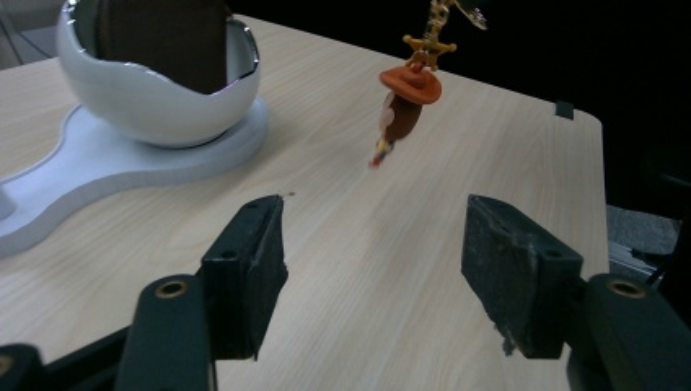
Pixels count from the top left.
**Does the white egg-shaped holder at column 158, row 77 appear deeper in the image than point column 191, row 285? Reply YES or NO.**
YES.

**Would you say the orange charm at column 404, row 101 sits under 400 millimeters away from the camera? Reply YES or NO.**
YES.

**The wooden tabletop at column 343, row 237 from the orange charm at column 404, row 101, distance? Answer in mm.**
~100 millimeters.

**From the camera, how far is the wooden tabletop at column 343, row 237? Answer in mm.**
~246 millimeters.

**The white egg-shaped holder at column 158, row 77 to point column 434, row 225, how far? Answer in mm.**
~209 millimeters.

**What's the camera's distance to point column 372, row 321? Answer in mm.**
~201 millimeters.

**Find the distance between point column 434, row 225 and the camera. Answer in mm.**
~263 millimeters.

**How much farther into the scene does point column 388, row 155 lie than point column 170, row 253? Answer in mm.**
~104 millimeters.

